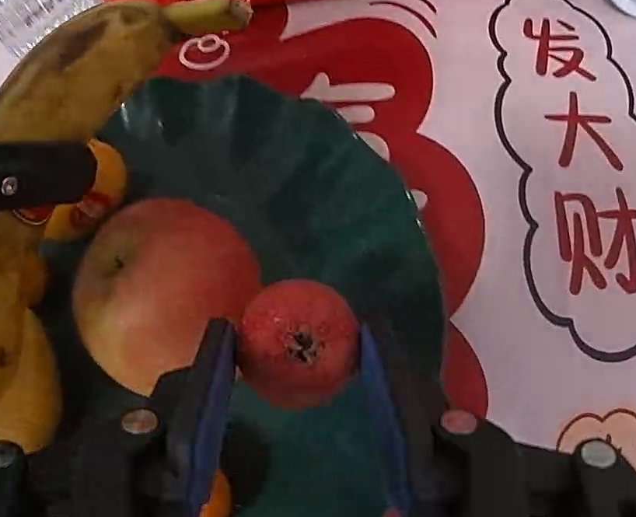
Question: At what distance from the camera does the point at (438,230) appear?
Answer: 0.194m

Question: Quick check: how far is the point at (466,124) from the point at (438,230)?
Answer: 0.057m

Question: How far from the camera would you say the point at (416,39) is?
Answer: 0.236m

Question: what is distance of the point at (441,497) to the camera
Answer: 0.070m

